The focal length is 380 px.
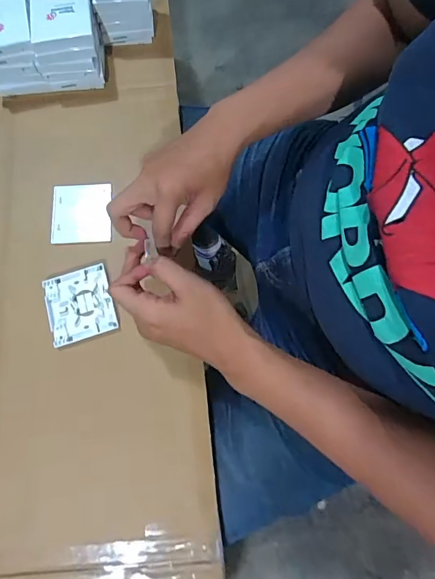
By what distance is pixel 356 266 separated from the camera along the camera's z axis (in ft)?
1.10

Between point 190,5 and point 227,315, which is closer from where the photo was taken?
point 227,315

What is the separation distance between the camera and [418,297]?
0.924 ft

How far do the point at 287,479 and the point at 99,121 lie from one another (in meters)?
0.55

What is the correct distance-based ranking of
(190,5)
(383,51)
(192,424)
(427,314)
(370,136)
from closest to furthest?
(427,314) → (370,136) → (383,51) → (192,424) → (190,5)

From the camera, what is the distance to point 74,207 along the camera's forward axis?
53.2 cm

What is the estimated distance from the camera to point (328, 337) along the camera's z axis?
453mm

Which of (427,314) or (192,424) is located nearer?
(427,314)

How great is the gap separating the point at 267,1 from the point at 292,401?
178.9 cm

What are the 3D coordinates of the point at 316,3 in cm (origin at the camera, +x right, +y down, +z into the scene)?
(47.8, -133.0, 156.8)

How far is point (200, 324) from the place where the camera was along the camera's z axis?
1.271ft

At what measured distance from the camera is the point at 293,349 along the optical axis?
534mm

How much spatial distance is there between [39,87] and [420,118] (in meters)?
0.53

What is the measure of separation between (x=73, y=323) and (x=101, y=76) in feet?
1.20

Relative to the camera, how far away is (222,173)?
0.37m

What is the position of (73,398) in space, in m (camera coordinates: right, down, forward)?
(-0.204, 0.136, 0.571)

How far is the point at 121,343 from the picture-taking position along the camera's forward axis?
1.985 ft

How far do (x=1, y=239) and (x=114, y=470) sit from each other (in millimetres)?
343

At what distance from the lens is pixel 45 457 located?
1.772ft

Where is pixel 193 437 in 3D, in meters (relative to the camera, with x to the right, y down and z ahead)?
(-0.040, 0.173, 0.581)

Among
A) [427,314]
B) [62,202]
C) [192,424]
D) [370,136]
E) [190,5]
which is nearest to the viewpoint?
[427,314]

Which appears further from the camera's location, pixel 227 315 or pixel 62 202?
pixel 62 202

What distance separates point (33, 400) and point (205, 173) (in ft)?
1.30
